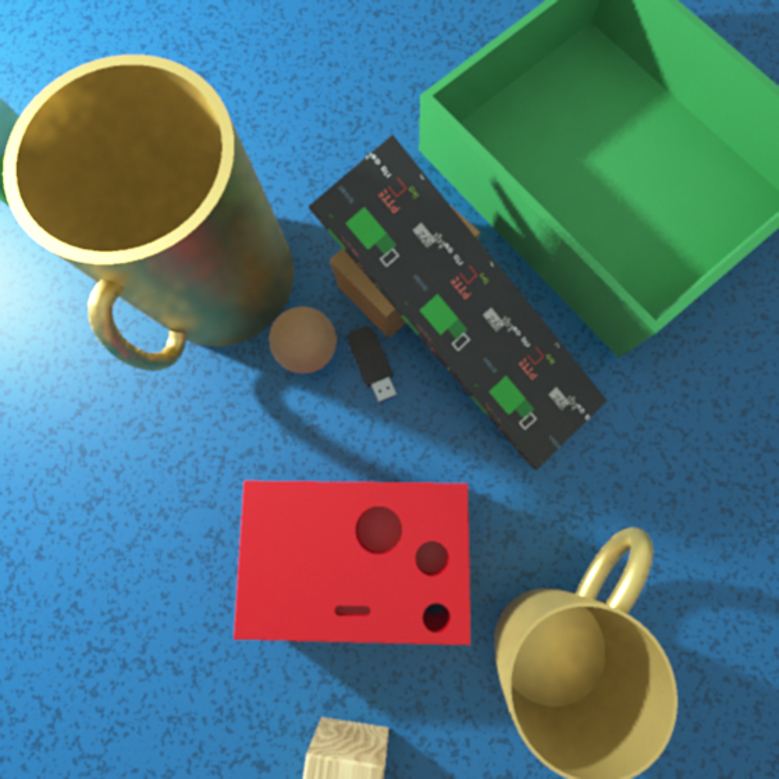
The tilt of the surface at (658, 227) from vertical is 90°.
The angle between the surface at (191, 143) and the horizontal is 90°.
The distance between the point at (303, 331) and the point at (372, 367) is 0.050 meters.
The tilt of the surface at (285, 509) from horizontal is 0°.
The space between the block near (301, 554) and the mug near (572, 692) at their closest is 0.014 meters.
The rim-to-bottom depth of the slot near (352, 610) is 0.006 meters.
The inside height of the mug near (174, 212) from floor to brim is 0.126 meters.
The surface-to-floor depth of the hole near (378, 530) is 0.015 meters.
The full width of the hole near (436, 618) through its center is 0.014 meters.
